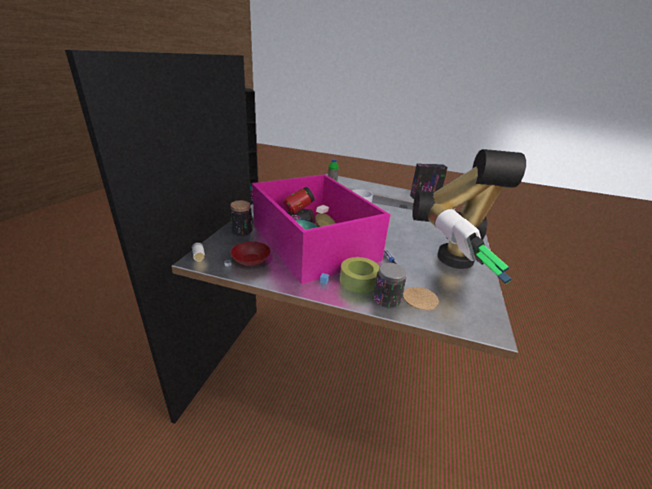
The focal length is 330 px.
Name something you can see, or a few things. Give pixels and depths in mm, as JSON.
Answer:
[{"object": "jar", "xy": [389, 284], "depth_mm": 851}, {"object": "bowl", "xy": [250, 253], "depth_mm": 1075}, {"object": "coaster", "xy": [420, 298], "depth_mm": 931}]

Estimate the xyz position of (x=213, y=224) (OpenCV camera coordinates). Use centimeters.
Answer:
(-48.7, -8.7, 143.5)

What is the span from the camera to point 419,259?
1.120 m

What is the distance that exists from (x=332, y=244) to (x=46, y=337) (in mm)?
1863

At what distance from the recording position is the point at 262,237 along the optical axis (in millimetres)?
1180

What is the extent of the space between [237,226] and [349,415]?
1035mm

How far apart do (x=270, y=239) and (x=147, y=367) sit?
1.138 metres

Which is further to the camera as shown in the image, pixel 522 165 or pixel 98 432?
pixel 98 432

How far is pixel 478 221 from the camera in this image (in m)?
0.999

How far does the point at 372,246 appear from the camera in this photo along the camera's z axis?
3.405 ft

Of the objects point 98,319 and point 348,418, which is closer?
point 348,418

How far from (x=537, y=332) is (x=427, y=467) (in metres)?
1.251

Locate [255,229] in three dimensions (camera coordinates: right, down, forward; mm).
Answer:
(-262, -56, 1229)

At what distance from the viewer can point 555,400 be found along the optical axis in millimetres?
1687

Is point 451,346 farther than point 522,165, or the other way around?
point 451,346

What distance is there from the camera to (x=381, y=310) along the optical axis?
2.891ft

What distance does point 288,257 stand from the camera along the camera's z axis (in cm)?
100.0

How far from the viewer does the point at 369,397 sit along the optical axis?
64.30 inches
